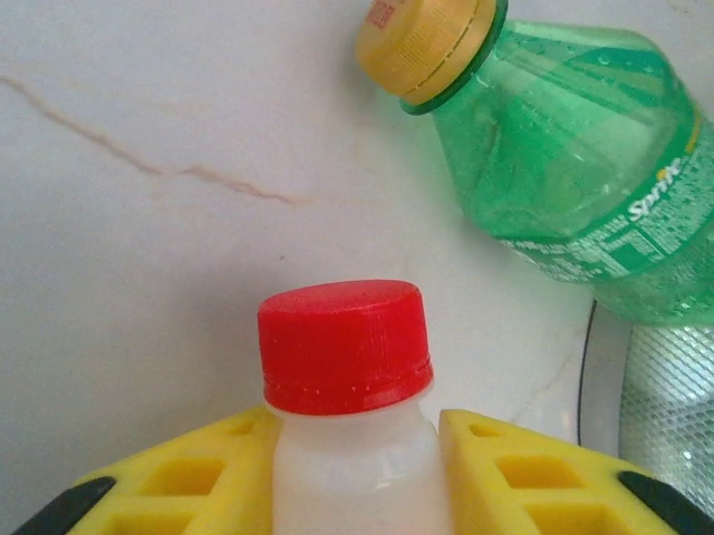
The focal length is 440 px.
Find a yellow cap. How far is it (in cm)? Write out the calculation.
Position in the image: (415, 45)
Endpoints: (356, 52), (476, 52)
Span in the image = 476 - 356 = 120 px
Actual span ≈ 2.7 cm
Distance = focal length × actual span / span in the image = 440 × 2.7 / 120 = 9.9 cm
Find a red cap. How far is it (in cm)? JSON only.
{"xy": [343, 344], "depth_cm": 6.6}
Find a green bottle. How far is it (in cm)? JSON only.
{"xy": [578, 142], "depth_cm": 9.9}
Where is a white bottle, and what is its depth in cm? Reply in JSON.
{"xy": [358, 470], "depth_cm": 6.8}
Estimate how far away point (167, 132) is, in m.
0.09
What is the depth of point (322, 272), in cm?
11.0
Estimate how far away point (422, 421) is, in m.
0.08
